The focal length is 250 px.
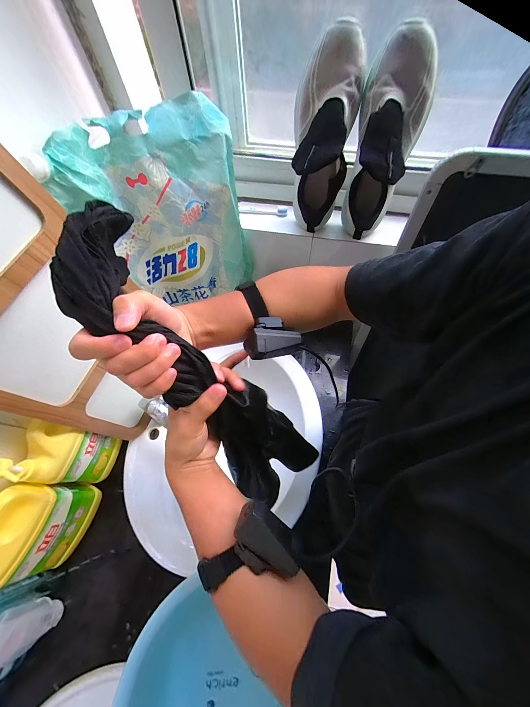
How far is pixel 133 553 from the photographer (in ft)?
1.793

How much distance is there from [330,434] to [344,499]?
22.4cm

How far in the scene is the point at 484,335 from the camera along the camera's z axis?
0.215 meters

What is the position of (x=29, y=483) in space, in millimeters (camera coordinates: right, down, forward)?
(-395, 217, 424)

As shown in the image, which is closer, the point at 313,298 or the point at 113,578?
the point at 313,298

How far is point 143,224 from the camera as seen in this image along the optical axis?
541 mm

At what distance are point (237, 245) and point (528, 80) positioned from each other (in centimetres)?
50.2

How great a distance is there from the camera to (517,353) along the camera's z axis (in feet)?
0.632

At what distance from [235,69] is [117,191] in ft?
1.047

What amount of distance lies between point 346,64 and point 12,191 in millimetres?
495

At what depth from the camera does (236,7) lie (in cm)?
42.2

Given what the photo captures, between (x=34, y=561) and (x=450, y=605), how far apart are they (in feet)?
2.029

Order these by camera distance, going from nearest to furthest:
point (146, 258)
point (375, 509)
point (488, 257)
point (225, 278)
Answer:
point (488, 257), point (375, 509), point (146, 258), point (225, 278)

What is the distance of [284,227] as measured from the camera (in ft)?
1.957

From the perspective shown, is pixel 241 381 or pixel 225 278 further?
pixel 225 278

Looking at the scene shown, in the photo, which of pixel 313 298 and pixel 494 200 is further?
pixel 494 200

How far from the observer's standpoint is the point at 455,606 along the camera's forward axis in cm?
18.3

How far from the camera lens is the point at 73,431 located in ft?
1.548

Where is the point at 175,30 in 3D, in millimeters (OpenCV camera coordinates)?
(-150, -538, 421)

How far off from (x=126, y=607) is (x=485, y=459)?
0.681 m

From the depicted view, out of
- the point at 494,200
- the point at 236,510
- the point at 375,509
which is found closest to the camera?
the point at 236,510

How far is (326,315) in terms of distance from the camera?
0.349 meters

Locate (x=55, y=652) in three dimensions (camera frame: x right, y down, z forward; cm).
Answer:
(-38.9, 55.4, 46.9)
